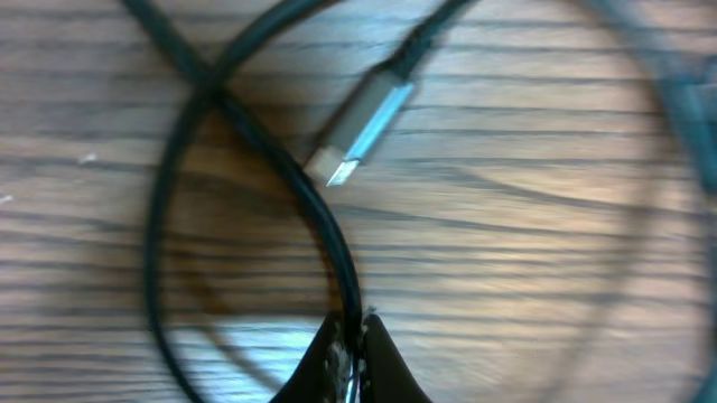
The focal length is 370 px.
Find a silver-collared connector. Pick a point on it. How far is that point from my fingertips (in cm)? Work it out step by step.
Where the fingertips would meet: at (356, 331), depth: about 9.5 cm
Silver-collared connector: at (382, 93), depth: about 8.7 cm
Ahead = object depth - fingertip depth = 8.7 - 9.5 = -0.8 cm
Right of the fingertips: about 0.6 cm
Down from the fingertips: about -6.0 cm
Total distance = sqrt(ahead^2 + right^2 + down^2) = sqrt((-0.8)^2 + 0.6^2 + (-6.0)^2) = 6.1 cm
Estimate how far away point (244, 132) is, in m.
0.09
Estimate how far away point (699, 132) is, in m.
0.11
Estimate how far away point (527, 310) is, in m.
0.12
